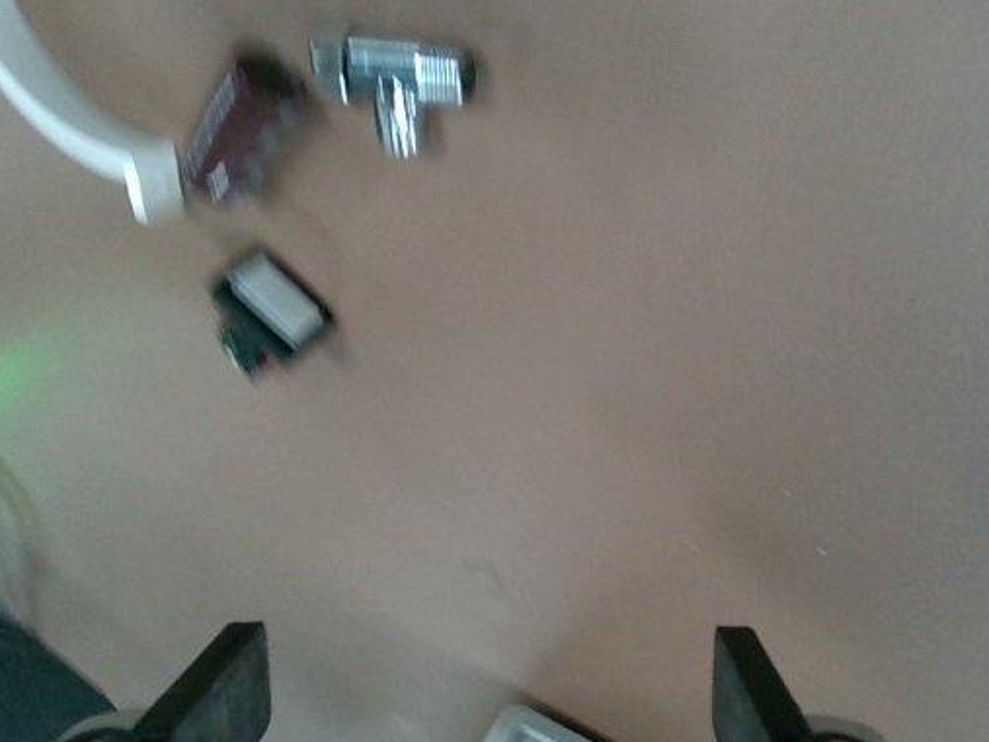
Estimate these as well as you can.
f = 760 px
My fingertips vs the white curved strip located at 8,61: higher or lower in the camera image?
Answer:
lower
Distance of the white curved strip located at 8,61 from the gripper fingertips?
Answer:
338 millimeters
